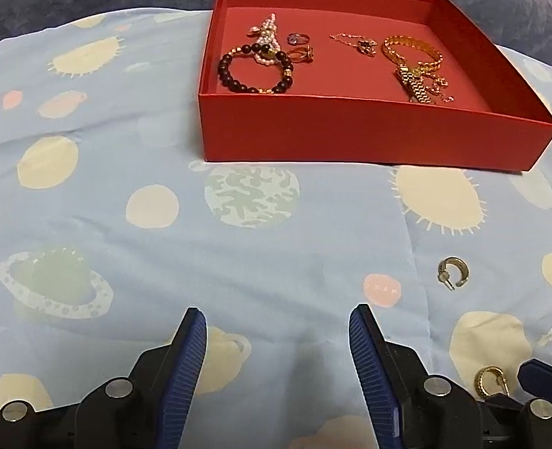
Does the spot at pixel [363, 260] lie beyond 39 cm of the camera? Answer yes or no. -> no
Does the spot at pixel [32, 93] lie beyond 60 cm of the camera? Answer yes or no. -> no
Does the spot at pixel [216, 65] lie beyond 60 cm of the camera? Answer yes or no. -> no
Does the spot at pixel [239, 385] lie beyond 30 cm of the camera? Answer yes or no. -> no
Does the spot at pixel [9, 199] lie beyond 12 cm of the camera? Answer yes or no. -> yes
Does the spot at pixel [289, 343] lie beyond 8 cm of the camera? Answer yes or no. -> yes
